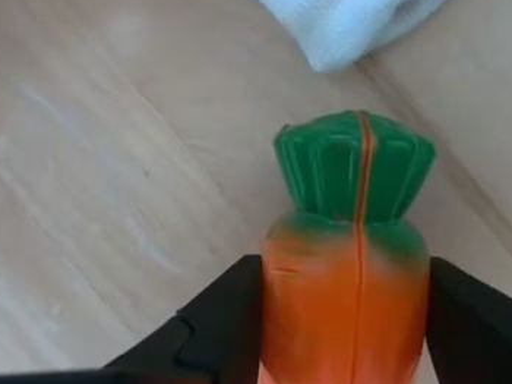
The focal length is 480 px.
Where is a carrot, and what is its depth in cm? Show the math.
Pixel: (345, 260)
Endpoints: (265, 283), (425, 291)
Size in the image = √((425 − 265)² + (291 − 283)²) = 160 px
Physical size ≈ 3.0 cm
Distance = focal length × physical size ÷ size in the image = 480 × 3.0 ÷ 160 = 9.0 cm
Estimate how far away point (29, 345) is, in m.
0.137
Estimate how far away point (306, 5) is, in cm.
10.0
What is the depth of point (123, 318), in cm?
13.3
